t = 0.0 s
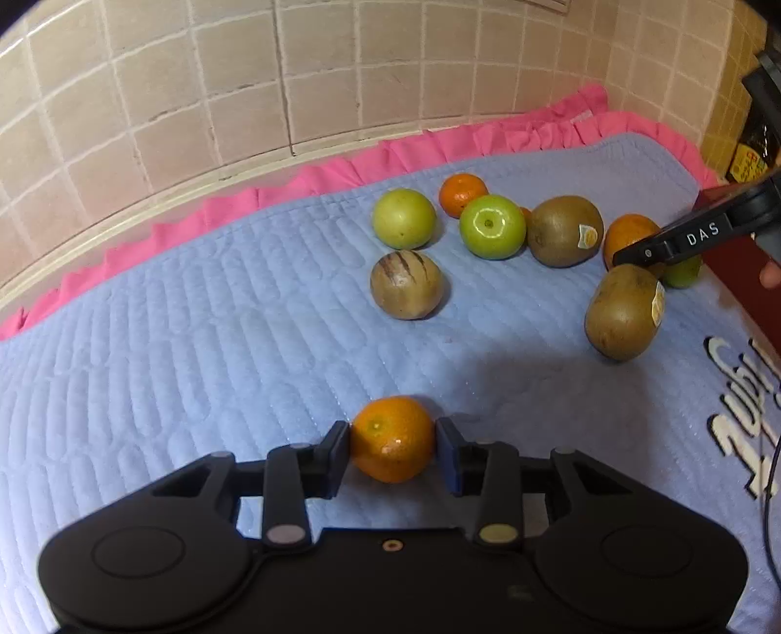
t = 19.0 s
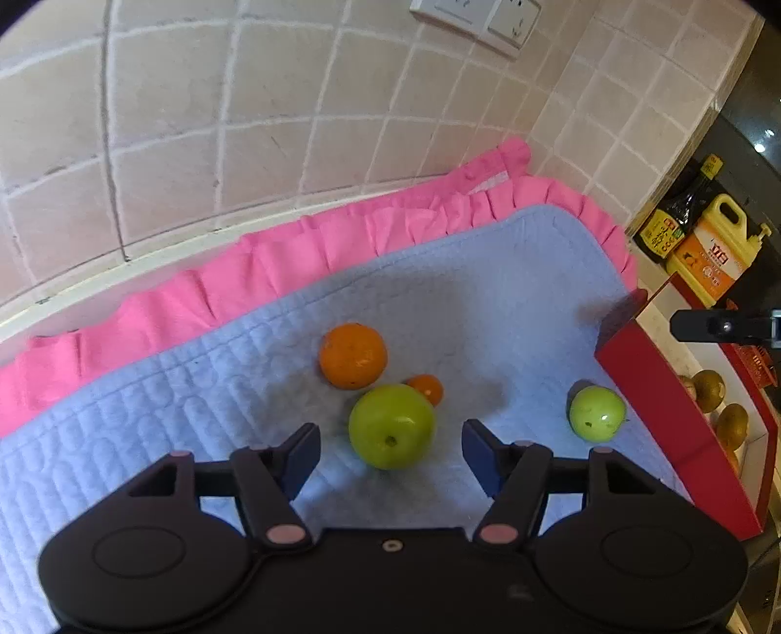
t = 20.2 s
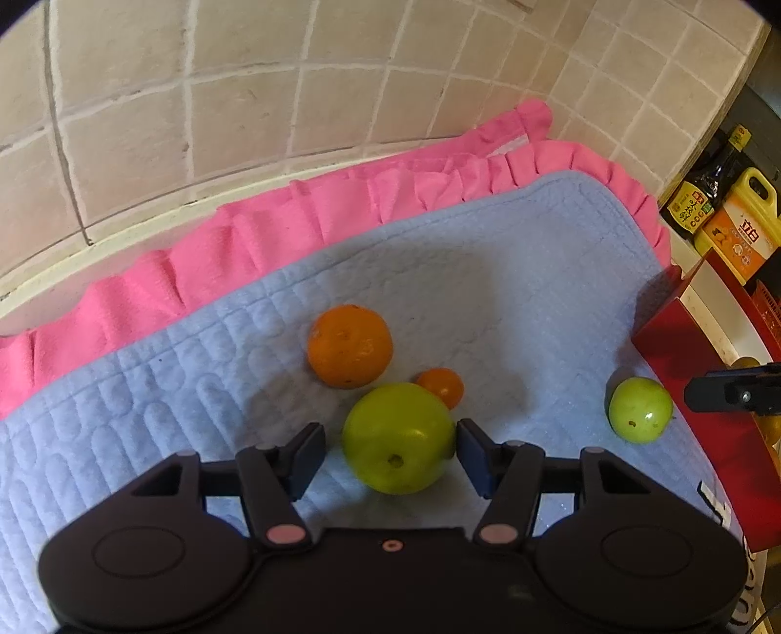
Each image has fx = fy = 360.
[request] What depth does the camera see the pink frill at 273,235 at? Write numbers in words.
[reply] Twenty-one centimetres
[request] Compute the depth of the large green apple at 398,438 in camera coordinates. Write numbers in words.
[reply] Thirteen centimetres
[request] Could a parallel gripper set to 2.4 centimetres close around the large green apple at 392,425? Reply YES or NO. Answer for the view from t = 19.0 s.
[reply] NO
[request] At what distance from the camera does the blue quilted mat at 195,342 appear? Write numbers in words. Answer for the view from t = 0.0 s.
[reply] Twenty centimetres
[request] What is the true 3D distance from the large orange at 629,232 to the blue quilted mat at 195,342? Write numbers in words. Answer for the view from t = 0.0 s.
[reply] Thirty-one centimetres
